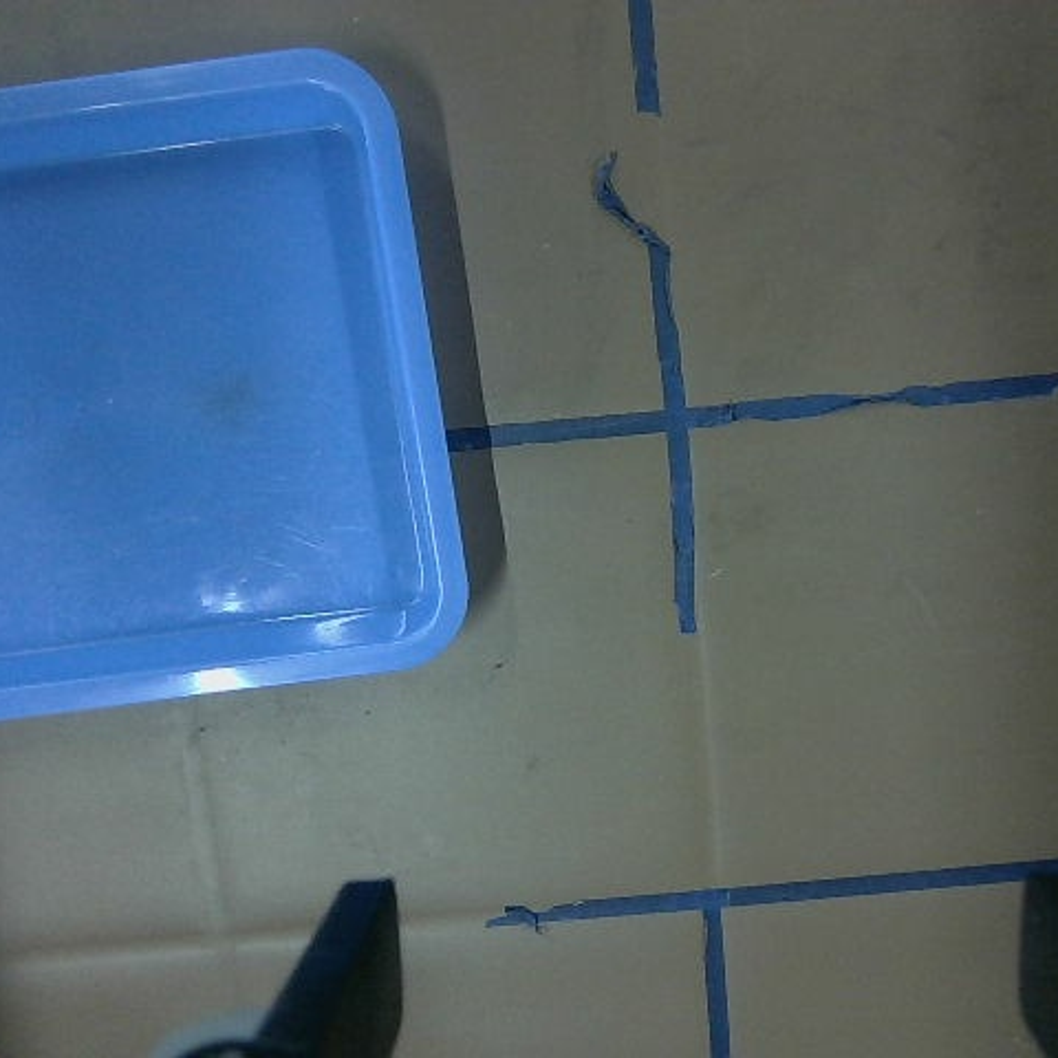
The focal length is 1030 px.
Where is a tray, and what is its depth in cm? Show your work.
Pixel: (162, 375)
Edge pixels: (119, 74), (198, 695)
Size in the image = √((198 - 119)² + (695 - 74)²) = 626 px
Physical size ≈ 26.4 cm
Distance = focal length · physical size / size in the image = 1030 · 26.4 / 626 = 43.4 cm
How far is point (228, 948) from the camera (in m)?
0.52
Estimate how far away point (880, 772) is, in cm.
50.1
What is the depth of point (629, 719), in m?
0.49
